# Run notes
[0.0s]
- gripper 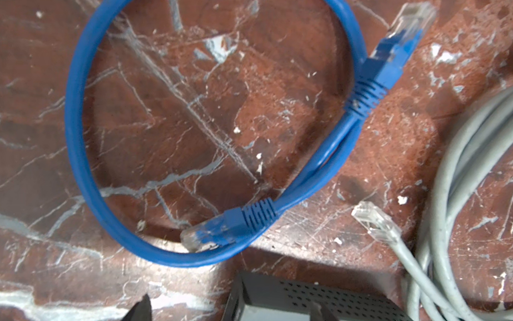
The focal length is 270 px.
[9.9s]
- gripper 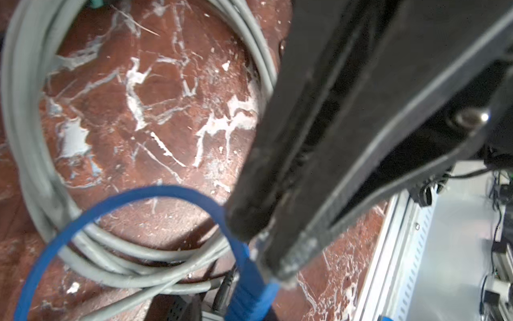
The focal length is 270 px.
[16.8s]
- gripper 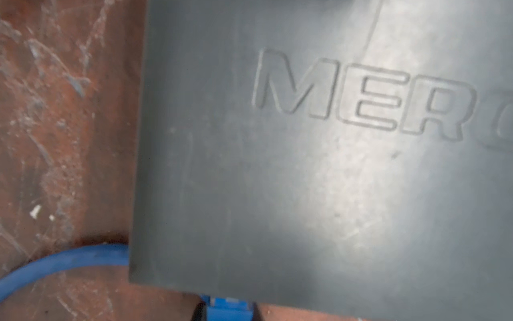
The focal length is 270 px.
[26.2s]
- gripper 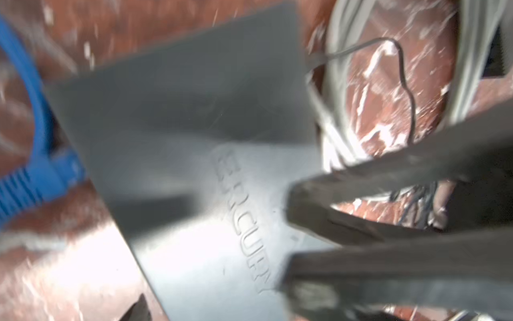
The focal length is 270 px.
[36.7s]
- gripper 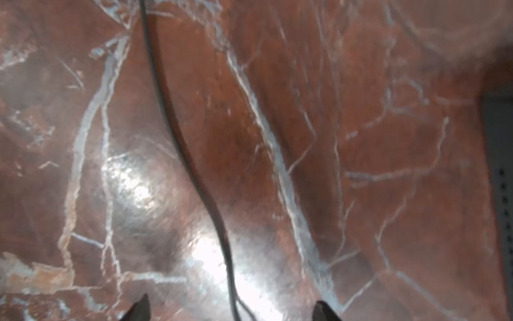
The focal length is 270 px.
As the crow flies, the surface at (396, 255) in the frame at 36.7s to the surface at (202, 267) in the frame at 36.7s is 3 inches.
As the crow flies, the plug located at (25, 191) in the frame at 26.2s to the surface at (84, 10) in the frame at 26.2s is 3 inches.
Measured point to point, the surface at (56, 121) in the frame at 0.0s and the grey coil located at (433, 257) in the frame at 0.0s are 7 inches apart.
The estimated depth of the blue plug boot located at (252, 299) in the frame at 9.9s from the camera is 3 inches.
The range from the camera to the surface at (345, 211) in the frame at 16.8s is 3 inches.
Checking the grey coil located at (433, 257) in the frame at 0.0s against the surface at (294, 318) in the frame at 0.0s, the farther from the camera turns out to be the grey coil located at (433, 257) in the frame at 0.0s.
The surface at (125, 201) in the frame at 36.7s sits 4 inches from the camera.
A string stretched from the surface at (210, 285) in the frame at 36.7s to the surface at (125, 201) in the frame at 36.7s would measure 2 inches.
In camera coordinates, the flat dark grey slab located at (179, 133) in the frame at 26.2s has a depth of 4 inches.
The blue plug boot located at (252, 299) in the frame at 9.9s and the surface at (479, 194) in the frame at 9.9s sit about 30 inches from each other.
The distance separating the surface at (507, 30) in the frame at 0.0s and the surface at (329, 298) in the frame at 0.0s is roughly 6 inches.
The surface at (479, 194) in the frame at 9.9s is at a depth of 26 inches.
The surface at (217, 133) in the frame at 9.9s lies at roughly 8 inches from the camera.
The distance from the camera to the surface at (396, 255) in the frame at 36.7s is 4 inches.
